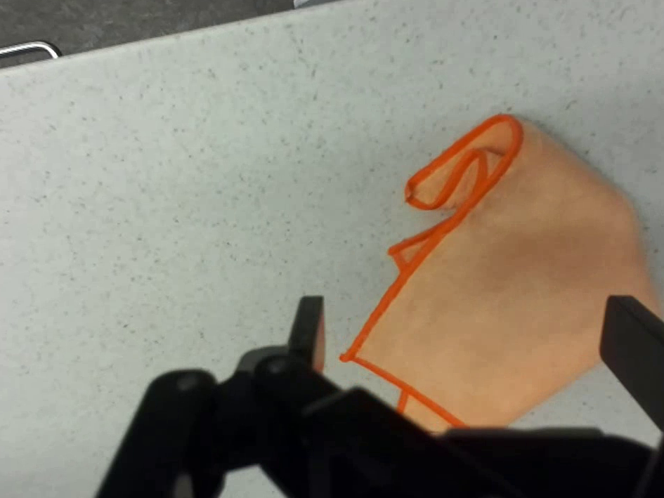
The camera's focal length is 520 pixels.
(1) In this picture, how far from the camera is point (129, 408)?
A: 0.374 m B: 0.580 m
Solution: A
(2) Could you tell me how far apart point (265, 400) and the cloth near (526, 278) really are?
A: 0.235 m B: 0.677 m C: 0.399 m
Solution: A
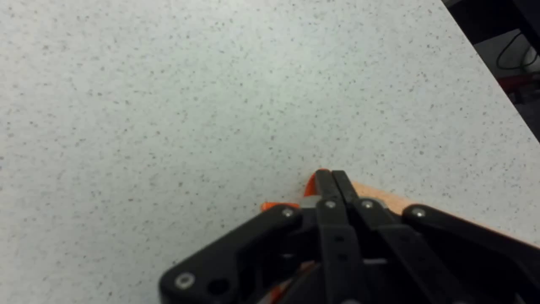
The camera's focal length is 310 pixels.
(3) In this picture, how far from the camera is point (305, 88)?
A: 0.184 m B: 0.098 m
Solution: A
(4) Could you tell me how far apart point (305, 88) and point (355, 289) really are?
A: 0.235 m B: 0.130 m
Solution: B
